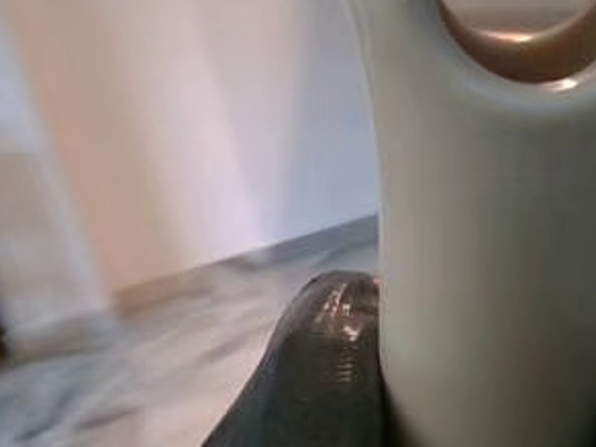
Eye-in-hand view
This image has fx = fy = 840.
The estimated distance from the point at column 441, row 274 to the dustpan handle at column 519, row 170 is 0.010 m.
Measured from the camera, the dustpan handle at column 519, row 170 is 0.058 m away.
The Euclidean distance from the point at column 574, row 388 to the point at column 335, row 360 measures 0.020 m.
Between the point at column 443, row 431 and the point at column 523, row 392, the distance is 0.007 m.
